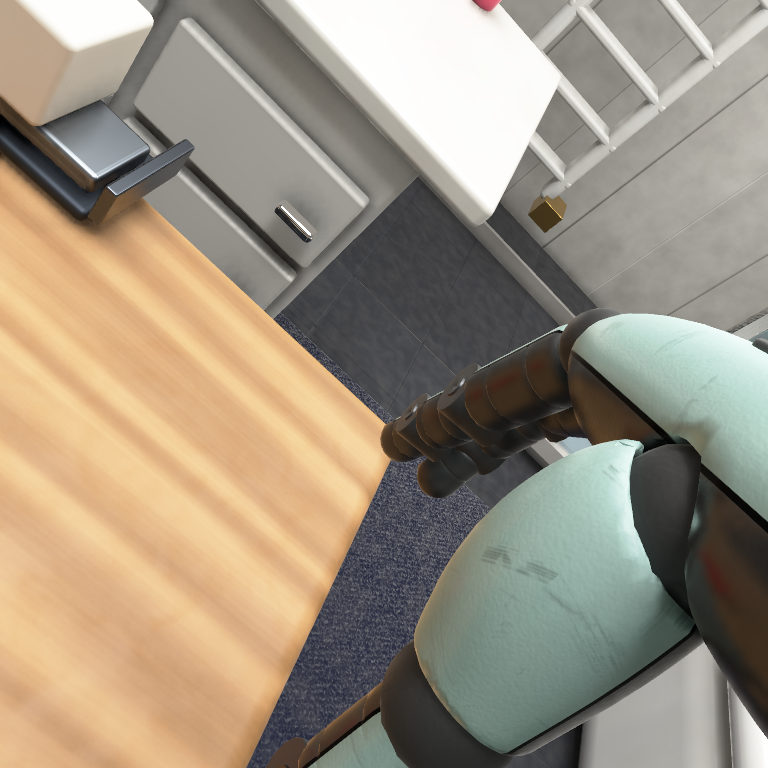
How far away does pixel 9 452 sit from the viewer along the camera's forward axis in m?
0.382

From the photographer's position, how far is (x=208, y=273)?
543 mm

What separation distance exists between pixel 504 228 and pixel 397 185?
224.3cm

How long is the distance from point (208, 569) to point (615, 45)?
2202 millimetres

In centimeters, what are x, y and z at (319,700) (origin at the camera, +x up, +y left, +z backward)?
(-60.6, 12.4, -136.4)

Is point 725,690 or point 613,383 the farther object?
point 725,690

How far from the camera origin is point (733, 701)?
56.65 inches

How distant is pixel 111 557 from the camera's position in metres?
0.390

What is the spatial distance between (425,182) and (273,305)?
6.045 ft

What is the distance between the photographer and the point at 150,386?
46.0 centimetres

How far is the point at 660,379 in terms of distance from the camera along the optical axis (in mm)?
87

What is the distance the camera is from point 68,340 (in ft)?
1.436

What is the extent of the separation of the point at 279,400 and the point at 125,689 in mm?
225

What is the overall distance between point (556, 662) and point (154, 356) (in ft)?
1.429

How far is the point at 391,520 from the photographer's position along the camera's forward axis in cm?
172.1

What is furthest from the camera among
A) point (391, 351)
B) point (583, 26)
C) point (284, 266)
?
point (583, 26)

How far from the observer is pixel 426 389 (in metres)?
2.113

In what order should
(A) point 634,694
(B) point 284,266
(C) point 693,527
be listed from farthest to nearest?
(A) point 634,694
(B) point 284,266
(C) point 693,527

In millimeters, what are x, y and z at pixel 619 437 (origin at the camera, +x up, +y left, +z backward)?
(-7, -30, -90)

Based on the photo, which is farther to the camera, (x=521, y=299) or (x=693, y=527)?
(x=521, y=299)

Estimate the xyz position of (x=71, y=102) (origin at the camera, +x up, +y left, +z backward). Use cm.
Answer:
(18.5, 20.6, -46.8)

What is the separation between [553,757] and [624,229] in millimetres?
2124

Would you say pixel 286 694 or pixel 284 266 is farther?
pixel 286 694
